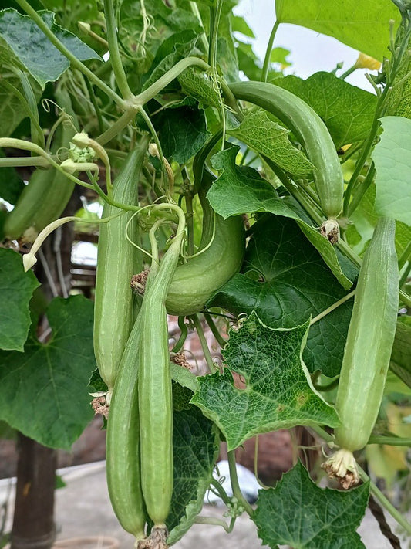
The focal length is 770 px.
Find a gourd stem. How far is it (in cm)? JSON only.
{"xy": [168, 79], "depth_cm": 76.0}
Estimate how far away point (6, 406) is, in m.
1.026
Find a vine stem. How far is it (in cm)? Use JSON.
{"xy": [237, 484], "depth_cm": 82.3}
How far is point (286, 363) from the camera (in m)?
0.706
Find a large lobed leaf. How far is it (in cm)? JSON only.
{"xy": [289, 290], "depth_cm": 80.4}
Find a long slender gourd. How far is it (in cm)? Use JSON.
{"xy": [156, 390], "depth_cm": 65.6}
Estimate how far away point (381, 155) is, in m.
0.688
